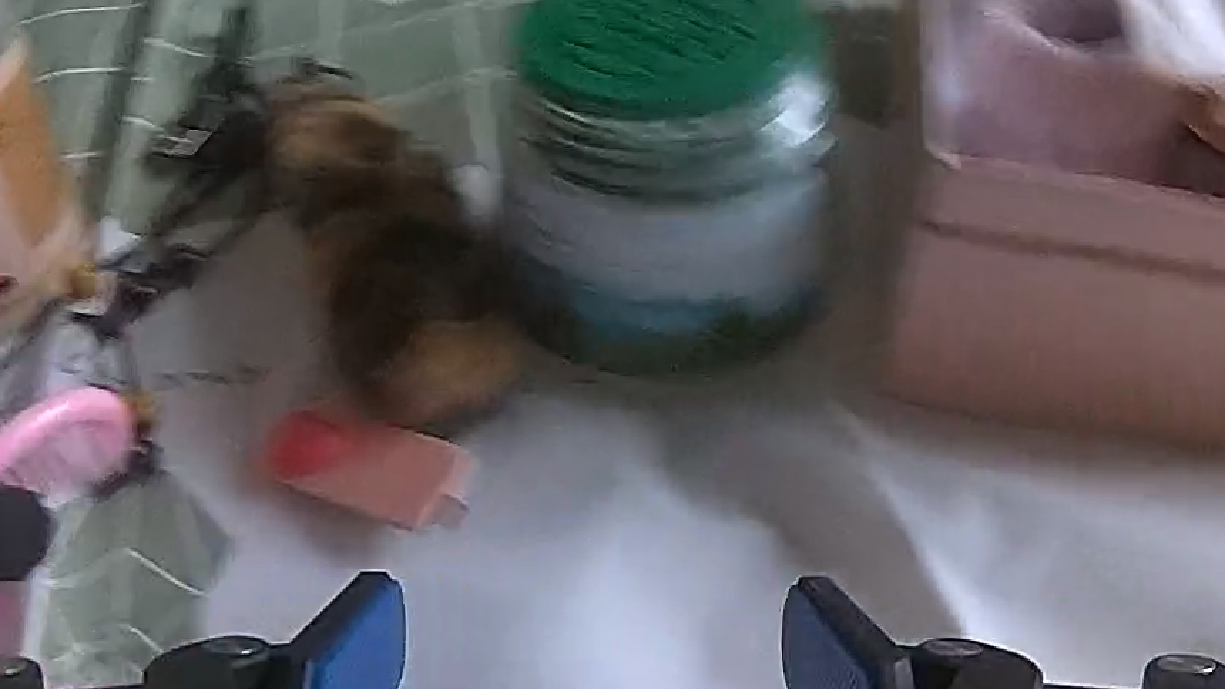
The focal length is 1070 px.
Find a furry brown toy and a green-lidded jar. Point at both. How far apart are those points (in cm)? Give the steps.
Furry brown toy: at (428, 352), depth ~ 21.8 cm
Green-lidded jar: at (673, 114), depth ~ 19.7 cm
Difference in the image plane ~ 6.6 cm
Depth difference = 21.8 - 19.7 = 2.1 cm
Straight-line distance = sqrt(difference in the image plane**2 + depth difference**2) = sqrt(6.6**2 + 2.1**2) = 6.9 cm
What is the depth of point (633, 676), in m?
0.19
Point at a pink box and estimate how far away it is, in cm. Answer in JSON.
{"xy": [1053, 301], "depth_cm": 20.2}
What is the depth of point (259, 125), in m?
0.32
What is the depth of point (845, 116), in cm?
31.0
